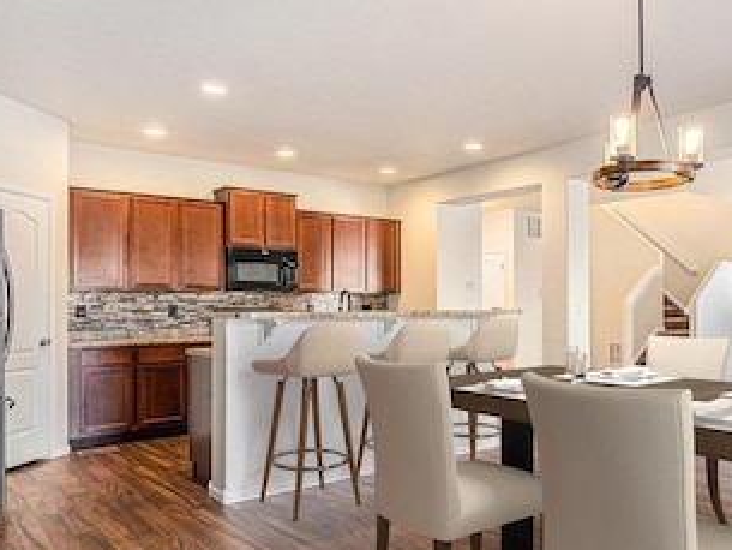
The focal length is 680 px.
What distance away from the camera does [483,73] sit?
13.2ft

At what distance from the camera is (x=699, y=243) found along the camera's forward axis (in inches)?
343

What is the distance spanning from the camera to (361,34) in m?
3.61

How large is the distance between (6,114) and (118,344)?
1801 mm

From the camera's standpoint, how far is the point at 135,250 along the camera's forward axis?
606 centimetres

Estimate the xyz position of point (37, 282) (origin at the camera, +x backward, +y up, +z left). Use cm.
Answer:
(-524, -7, 224)

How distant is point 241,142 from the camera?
236 inches

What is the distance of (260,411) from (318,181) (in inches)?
145

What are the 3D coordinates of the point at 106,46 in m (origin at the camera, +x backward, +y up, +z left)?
(-3.97, 1.19, 1.32)

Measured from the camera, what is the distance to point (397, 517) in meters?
2.26

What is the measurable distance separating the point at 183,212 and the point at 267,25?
120 inches

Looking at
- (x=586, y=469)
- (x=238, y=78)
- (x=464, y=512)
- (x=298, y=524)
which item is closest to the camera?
(x=586, y=469)

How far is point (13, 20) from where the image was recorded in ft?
12.2

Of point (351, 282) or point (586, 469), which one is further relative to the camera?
point (351, 282)

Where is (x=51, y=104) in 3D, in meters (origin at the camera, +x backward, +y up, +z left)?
(-5.11, 1.13, 2.05)

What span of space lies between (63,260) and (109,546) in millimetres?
2805

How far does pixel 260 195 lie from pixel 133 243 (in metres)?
1.18

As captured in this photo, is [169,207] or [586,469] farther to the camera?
[169,207]

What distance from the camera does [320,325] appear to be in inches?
147

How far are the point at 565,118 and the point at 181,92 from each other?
2.61 m

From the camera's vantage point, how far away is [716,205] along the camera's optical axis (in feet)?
28.2

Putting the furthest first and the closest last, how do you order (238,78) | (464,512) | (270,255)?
(270,255)
(238,78)
(464,512)

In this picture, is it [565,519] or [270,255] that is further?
[270,255]
